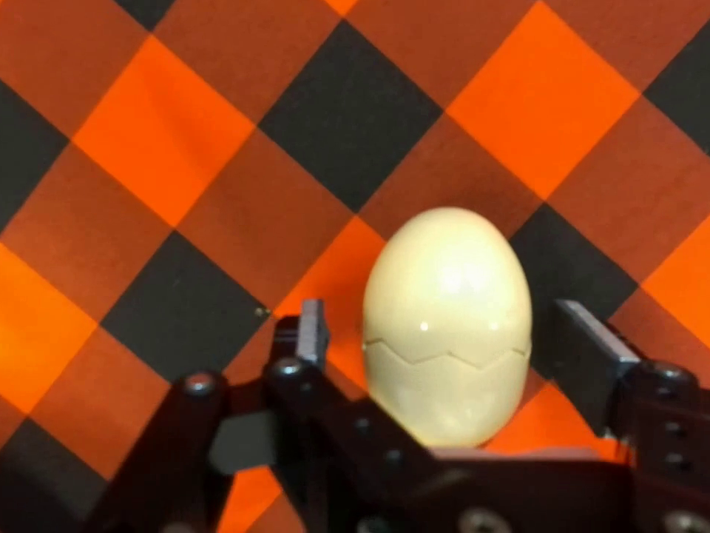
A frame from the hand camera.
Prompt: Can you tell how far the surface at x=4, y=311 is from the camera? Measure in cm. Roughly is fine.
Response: Around 17 cm

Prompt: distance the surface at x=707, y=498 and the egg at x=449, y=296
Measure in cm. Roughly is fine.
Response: Around 6 cm

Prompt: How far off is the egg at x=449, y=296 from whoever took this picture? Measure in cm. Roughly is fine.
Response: Around 13 cm

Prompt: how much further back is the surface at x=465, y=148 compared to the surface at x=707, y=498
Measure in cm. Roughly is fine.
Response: Around 8 cm

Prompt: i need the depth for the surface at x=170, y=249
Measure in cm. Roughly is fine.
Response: Around 17 cm

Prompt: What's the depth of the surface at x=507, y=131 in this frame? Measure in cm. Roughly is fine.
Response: Around 16 cm

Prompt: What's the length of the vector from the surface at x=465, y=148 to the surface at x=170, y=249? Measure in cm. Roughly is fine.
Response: Around 9 cm

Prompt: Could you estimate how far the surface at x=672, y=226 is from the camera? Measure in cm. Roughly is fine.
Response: Around 16 cm

